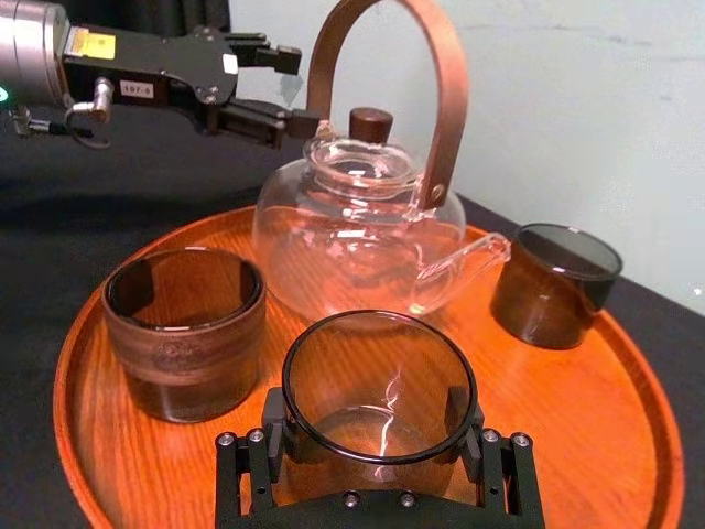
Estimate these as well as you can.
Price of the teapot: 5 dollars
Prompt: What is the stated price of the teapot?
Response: 5 dollars

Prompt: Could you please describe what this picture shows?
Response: The picture shows a clear teapot and dark translucent cups on a round orange-brown tray, with one cup held by a gripper in the foreground and another robotic gripper near the teapot's handle.

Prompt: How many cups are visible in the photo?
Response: Three cups

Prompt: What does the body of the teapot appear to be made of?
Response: The body of the teapot appears to be made of clear glass.

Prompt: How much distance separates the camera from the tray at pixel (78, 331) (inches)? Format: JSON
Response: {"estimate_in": 9.0}

